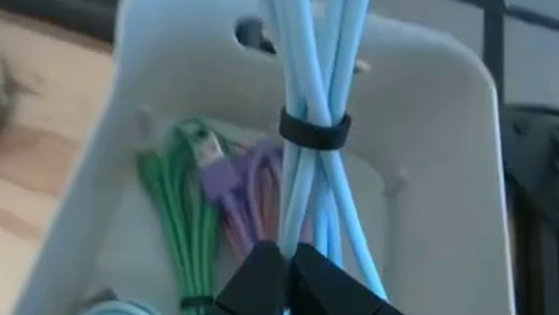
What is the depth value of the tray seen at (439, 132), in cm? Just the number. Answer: 20.2
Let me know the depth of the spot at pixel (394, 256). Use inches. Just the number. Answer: 8.5
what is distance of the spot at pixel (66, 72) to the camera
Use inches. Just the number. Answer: 9.7
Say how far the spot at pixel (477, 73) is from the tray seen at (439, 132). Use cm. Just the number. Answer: 2.7
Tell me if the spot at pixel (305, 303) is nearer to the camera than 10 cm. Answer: yes
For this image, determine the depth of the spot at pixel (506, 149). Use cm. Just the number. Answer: 24.8
